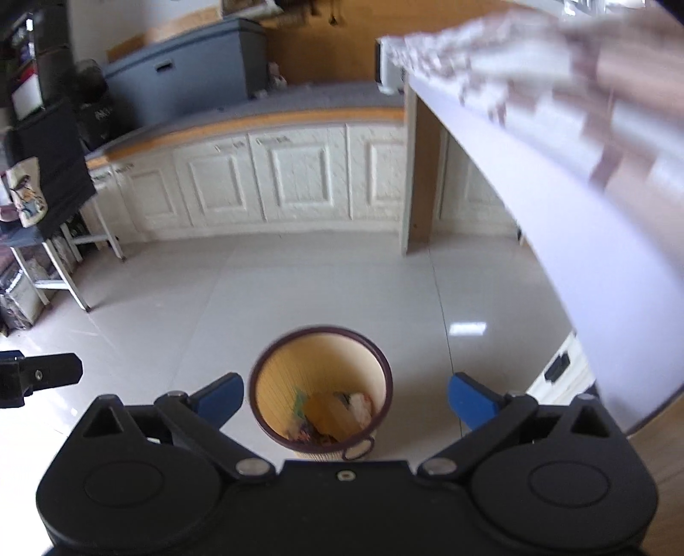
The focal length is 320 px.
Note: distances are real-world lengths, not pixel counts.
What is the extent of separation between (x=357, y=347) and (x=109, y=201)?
1.386m

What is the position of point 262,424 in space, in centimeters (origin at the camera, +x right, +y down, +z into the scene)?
(-13.5, 19.8, 45.6)

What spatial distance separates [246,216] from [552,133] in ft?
4.095

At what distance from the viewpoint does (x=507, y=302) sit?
94.1 cm

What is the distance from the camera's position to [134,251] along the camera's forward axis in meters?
1.285

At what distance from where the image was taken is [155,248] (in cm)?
128.1

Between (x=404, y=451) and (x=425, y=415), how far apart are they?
0.103 metres

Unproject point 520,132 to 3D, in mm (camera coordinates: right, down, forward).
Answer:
(86, -83, 128)

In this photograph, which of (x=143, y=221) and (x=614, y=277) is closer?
(x=614, y=277)

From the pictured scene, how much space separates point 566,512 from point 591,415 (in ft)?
0.152

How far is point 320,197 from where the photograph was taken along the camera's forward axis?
1.139 metres

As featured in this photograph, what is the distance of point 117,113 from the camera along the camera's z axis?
3.284ft

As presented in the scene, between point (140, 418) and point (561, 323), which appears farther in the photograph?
point (561, 323)

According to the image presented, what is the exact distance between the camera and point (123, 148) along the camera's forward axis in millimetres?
946

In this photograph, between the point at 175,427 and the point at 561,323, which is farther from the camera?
the point at 561,323

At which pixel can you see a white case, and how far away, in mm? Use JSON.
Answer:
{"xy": [560, 367], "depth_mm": 299}

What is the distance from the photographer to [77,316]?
987 mm

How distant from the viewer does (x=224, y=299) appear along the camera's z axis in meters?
1.015
